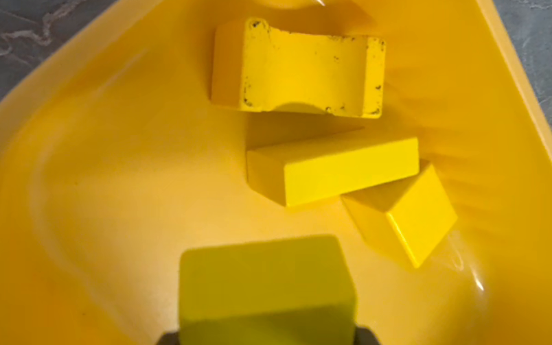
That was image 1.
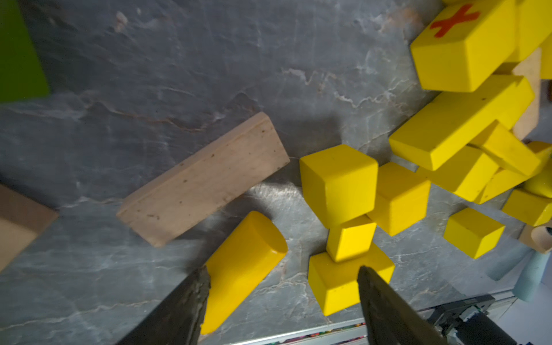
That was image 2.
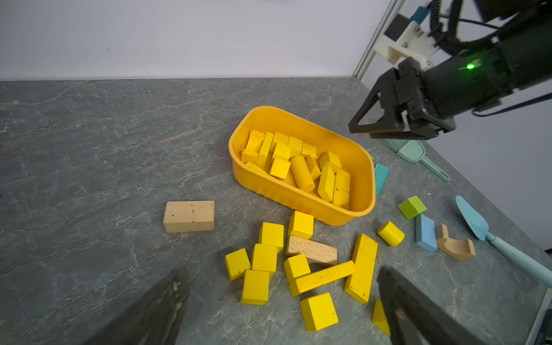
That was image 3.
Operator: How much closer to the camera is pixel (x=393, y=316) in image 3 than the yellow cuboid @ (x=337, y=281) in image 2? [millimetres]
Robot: 49 millimetres.
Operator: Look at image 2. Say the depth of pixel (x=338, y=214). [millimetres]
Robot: About 101 millimetres.
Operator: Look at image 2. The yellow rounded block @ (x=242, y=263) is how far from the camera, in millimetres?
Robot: About 100 millimetres.
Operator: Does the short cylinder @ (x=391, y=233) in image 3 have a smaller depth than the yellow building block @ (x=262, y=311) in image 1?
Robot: No.
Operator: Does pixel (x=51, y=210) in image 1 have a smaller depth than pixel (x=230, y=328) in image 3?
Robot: Yes.
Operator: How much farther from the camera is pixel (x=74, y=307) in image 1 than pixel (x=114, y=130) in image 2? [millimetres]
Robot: 78 millimetres.
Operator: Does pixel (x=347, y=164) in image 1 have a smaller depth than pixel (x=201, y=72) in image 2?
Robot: No.
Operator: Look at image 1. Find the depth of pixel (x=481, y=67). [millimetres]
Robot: About 156 millimetres.
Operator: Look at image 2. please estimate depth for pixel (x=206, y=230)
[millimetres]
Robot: About 115 millimetres.
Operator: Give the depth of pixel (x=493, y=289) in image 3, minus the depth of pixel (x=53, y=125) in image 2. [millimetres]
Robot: 263 millimetres.
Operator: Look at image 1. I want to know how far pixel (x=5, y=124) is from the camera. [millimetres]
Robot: About 88 millimetres.
